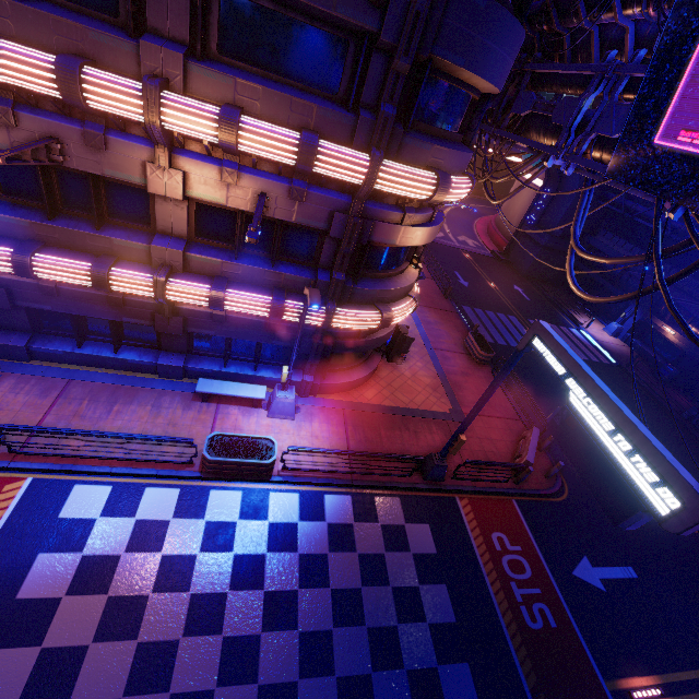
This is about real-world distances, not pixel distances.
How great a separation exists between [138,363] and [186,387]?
6.26ft

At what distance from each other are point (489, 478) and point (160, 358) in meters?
13.8

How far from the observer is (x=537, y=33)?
44.5 ft

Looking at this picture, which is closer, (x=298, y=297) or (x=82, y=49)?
(x=82, y=49)

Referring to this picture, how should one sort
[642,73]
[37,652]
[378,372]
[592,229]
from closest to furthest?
1. [37,652]
2. [642,73]
3. [378,372]
4. [592,229]

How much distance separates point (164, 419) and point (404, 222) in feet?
34.4

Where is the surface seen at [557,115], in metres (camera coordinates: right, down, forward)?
(6.73, -7.58, 11.31)

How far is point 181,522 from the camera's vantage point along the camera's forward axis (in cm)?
998

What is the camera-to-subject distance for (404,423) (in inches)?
603

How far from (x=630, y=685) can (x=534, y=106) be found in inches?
734

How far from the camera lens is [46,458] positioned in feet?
33.1

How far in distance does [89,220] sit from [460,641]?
15966 mm

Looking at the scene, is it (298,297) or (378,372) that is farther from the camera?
(378,372)

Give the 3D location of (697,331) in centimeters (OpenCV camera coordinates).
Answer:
(2572, -133, 2584)

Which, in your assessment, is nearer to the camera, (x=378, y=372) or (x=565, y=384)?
(x=565, y=384)

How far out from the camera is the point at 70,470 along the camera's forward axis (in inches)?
395

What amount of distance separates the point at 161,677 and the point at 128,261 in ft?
34.5

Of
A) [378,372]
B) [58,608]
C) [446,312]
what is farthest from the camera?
[446,312]

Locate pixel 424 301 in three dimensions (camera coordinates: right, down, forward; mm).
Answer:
(5439, -3454, 25406)

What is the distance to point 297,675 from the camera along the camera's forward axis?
819cm

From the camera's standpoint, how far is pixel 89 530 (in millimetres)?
9211

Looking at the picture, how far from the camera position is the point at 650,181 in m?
8.02

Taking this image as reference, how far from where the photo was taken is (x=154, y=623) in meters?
8.18
